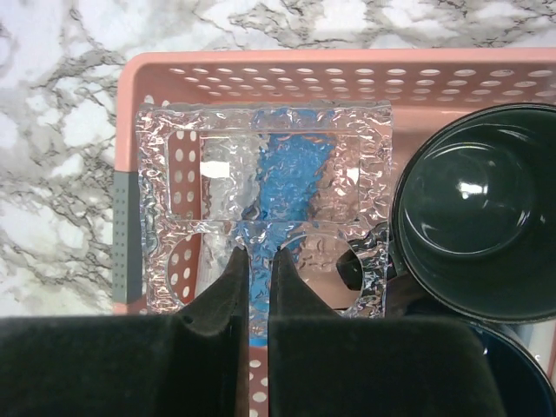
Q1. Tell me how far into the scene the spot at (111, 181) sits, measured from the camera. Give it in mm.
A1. Depth: 299 mm.

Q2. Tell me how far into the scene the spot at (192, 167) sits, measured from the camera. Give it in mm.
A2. Depth: 150 mm.

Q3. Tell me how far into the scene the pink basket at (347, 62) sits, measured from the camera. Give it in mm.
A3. Depth: 156 mm.

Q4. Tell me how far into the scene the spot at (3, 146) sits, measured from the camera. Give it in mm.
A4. Depth: 331 mm.

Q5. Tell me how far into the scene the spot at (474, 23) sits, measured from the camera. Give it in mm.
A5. Depth: 210 mm.

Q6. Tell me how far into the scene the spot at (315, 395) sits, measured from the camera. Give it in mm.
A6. Depth: 29 mm.

